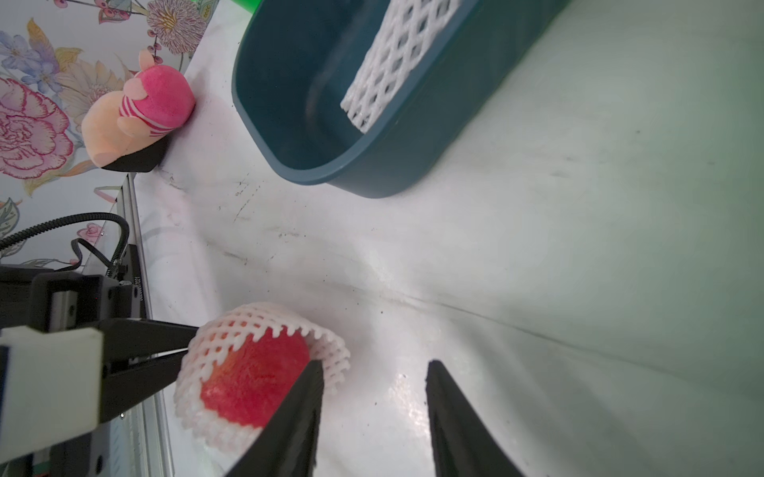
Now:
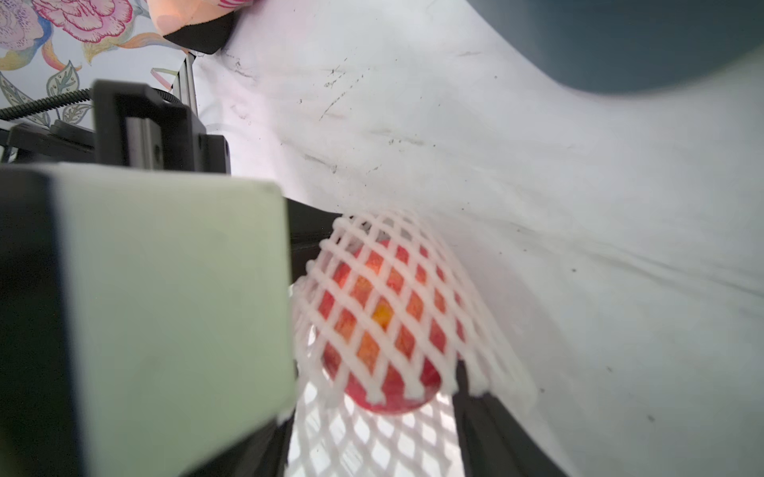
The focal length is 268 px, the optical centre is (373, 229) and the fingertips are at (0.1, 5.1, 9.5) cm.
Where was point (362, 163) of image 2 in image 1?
[263, 254]
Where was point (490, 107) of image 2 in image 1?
[332, 206]
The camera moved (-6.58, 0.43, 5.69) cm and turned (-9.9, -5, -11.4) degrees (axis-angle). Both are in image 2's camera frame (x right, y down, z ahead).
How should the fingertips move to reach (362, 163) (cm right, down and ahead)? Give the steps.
Match in image 1: (263, 254)
Lens distortion: small
Corrected for the turn = (263, 254) rotated by (9.9, 5, 11.4) degrees = (291, 188)
Disparity in x = 291 - 362 = -71 px
Pixels from centre = 291 - 373 = -82 px
Depth = (focal length * move right - pixels from centre * move ahead) / disparity = (268 * (-6.58) - (-82) * 5.69) / (-71) = (-1763.44 - (-466.58)) / (-71) = -1296.86 / (-71) = 18.3 cm
Right of the camera ~ -0.7 cm
Down from the camera ~ -4.2 cm
Offset = (right, down, depth) - fingertips = (-0.7, -4.2, 18.3) - (0.1, 5.1, 9.5) = (-0.8, -9.3, 8.8) cm
Between the fingers? no
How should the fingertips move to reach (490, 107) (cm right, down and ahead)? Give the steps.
Match in image 1: (332, 206)
Lens distortion: small
Corrected for the turn = (332, 206) rotated by (9.9, 5, 11.4) degrees = (365, 153)
Disparity in x = 365 - 490 = -125 px
Pixels from centre = 365 - 373 = -8 px
Depth = (focal length * move right - pixels from centre * move ahead) / disparity = (268 * (-6.58) - (-8) * 5.69) / (-125) = (-1763.44 - (-45.52)) / (-125) = -1717.92 / (-125) = 13.7 cm
Right of the camera ~ 6.0 cm
Down from the camera ~ -5.8 cm
Offset = (right, down, depth) - fingertips = (6.0, -5.8, 13.7) - (0.1, 5.1, 9.5) = (5.9, -10.9, 4.2) cm
Between the fingers? no
